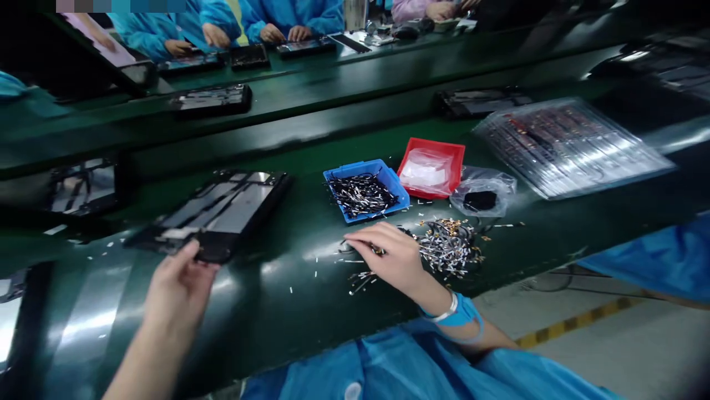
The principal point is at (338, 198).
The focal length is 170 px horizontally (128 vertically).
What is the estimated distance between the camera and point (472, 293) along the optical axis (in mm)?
270

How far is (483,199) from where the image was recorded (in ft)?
1.107

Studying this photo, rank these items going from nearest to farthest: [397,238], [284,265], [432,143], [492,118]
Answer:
[397,238] < [284,265] < [432,143] < [492,118]

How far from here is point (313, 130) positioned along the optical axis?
505mm

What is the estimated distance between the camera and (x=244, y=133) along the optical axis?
51.7 cm

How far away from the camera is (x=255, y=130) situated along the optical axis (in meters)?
0.523

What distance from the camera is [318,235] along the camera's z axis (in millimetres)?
330

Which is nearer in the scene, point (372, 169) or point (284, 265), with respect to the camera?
point (284, 265)

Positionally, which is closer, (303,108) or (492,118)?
(492,118)

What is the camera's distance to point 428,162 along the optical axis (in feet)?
1.238

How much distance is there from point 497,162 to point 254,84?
2.771 ft

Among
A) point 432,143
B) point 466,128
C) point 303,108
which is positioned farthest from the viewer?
point 303,108

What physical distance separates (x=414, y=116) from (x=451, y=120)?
0.320 ft

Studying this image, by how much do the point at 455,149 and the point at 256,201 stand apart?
40.0 cm

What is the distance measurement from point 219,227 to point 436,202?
0.398 m

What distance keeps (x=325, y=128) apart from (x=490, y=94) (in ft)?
1.604

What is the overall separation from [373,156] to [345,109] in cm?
27.7

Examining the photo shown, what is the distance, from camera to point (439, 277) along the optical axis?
0.927 ft

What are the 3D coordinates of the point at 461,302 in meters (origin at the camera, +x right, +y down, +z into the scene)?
(0.156, 0.174, 0.218)

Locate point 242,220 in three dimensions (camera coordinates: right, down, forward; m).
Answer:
(-0.145, 0.045, 0.262)

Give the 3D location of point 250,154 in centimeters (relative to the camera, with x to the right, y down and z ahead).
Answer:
(-23.3, -15.6, 45.6)

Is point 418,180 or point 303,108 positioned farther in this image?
point 303,108

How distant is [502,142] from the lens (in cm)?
38.3
